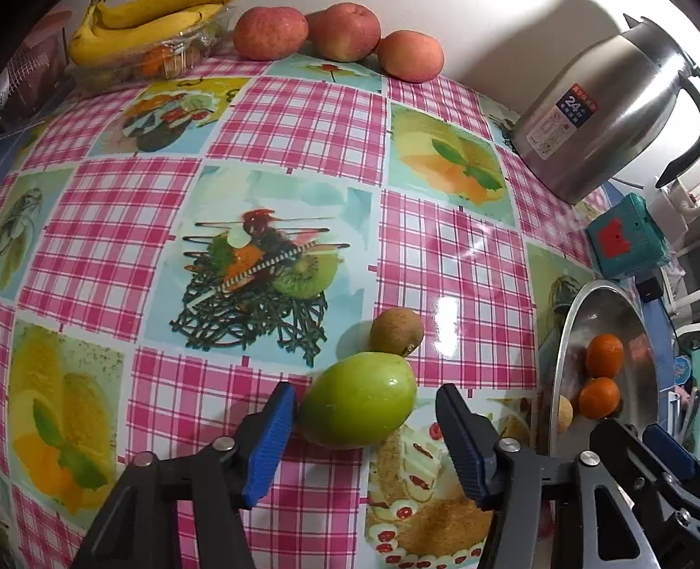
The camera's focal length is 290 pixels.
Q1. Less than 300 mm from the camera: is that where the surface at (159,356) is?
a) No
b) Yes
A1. b)

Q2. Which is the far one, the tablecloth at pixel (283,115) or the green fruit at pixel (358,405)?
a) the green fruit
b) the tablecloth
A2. b)

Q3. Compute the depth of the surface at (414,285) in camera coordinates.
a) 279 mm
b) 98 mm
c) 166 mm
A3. c)

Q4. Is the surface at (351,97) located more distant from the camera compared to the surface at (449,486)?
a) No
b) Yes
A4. b)

